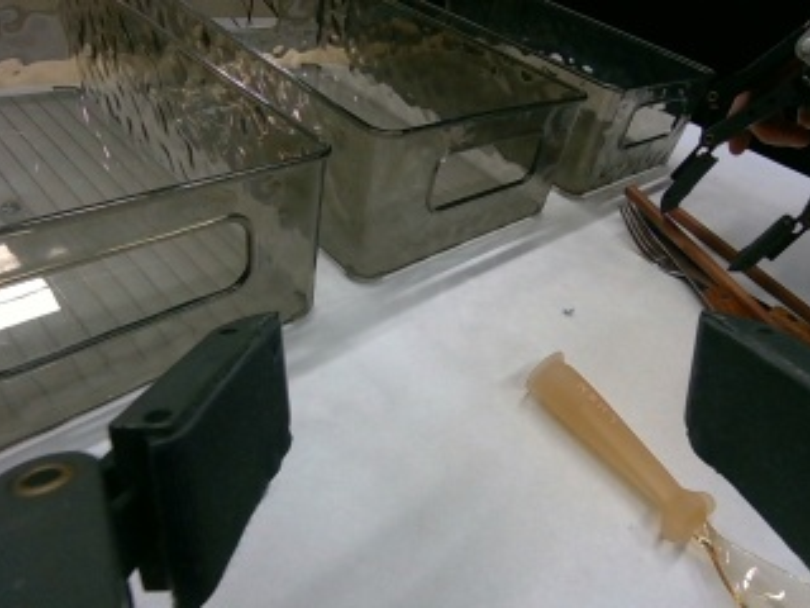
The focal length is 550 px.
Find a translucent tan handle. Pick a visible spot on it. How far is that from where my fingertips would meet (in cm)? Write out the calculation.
Where the fingertips would meet: pixel (491, 340), depth ≈ 11.4 cm
Translucent tan handle: pixel (558, 386), depth ≈ 21.7 cm
Forward = object depth - fingertip depth = 21.7 - 11.4 = 10.3 cm
Right of the fingertips ≈ 3.5 cm
Down from the fingertips ≈ 2.5 cm
Distance = √(forward² + right² + down²) = √(10.3² + 3.5² + 2.5²) = 11.2 cm
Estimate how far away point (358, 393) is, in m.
0.211
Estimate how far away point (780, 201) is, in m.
0.445
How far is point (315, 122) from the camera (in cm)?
23.5
